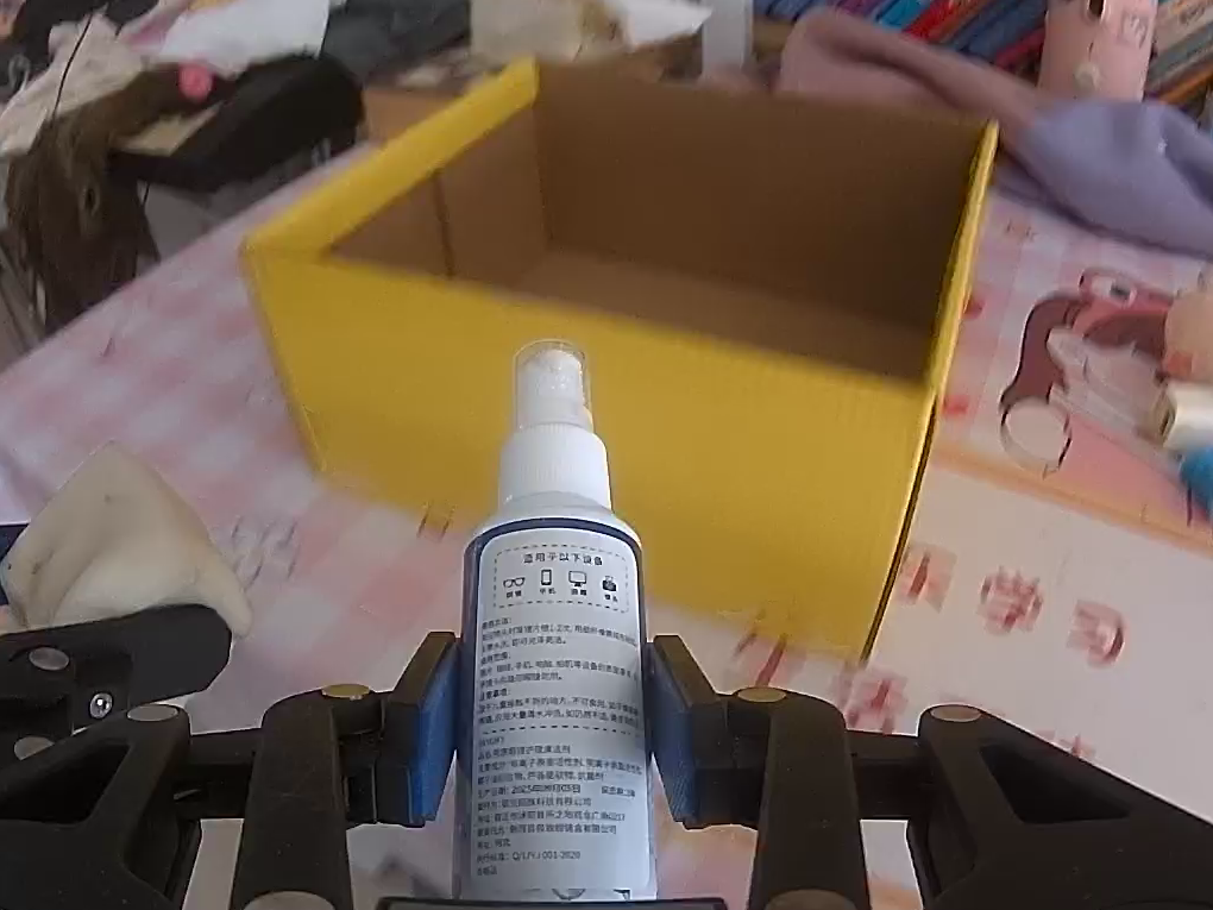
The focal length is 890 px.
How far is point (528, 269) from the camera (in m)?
0.488
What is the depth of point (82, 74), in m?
0.782
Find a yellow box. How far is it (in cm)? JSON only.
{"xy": [753, 267], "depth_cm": 43.9}
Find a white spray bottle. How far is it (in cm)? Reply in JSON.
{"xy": [554, 788], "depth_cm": 11.5}
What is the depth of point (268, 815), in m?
0.070
